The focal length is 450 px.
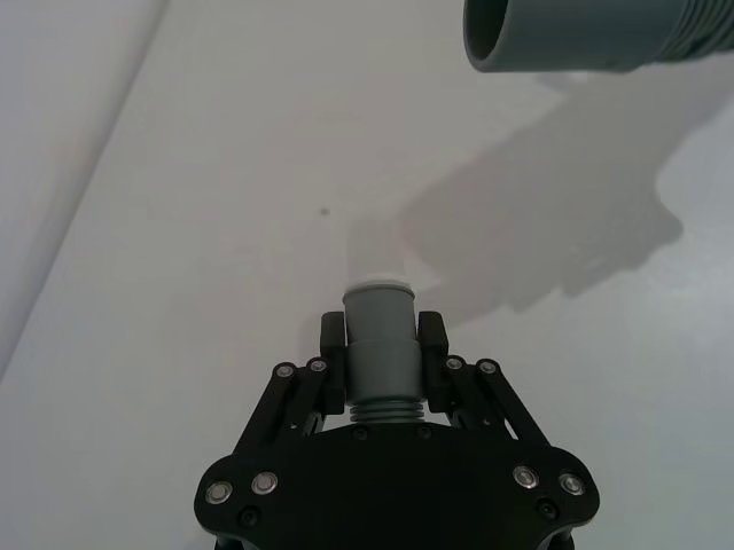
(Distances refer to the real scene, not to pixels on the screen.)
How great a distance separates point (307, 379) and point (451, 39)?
9.39 inches

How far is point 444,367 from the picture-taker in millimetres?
138

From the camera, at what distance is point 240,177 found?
231 millimetres

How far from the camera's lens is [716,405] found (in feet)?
0.57

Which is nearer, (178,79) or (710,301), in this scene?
(710,301)

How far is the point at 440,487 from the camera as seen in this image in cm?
9.0

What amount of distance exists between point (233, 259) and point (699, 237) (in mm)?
215

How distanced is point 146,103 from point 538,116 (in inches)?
8.69

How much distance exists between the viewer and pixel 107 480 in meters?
0.17

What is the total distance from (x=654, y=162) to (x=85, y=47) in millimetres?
325

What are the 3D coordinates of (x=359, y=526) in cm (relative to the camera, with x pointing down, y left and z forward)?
(4.5, 0.1, 8.1)

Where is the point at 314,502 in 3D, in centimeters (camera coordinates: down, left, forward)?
(4.3, 1.0, 8.5)

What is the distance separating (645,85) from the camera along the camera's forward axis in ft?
0.81

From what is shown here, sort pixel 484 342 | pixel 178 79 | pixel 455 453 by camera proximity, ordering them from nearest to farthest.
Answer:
pixel 455 453
pixel 484 342
pixel 178 79

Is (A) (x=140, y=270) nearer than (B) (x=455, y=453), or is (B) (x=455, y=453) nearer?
(B) (x=455, y=453)

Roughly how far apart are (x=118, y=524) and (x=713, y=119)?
0.33 meters

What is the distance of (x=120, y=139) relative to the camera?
0.24 meters

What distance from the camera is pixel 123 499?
0.16m

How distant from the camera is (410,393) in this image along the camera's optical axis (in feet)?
0.43

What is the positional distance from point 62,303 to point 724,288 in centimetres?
29.3

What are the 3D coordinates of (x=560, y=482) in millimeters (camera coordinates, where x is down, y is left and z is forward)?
(42, -40, 91)

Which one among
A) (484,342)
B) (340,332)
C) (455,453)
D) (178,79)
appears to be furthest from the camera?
(178,79)

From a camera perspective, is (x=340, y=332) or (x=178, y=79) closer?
(x=340, y=332)
